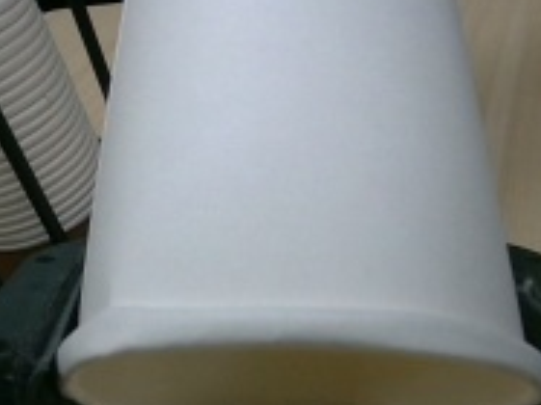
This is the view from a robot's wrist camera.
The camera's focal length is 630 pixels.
> What distance is pixel <296, 10> from the camera at? A rough figure will do.
It's 7 cm away.
> please estimate depth for the cup seen at <299, 151>
A rough figure will do.
I'd say 6 cm.
> which is nearer, pixel <539, 215> or pixel <169, 125>
Pretty sure it's pixel <169, 125>.
> camera to pixel <368, 284> distance pls
A rough figure will do.
I'd say 5 cm.
> Estimate the distance between the camera and pixel <308, 131>. A rough figure will do.
Somewhere near 6 cm.
> What's the camera's distance to pixel <192, 4>? A rough figure will do.
I'd say 7 cm.
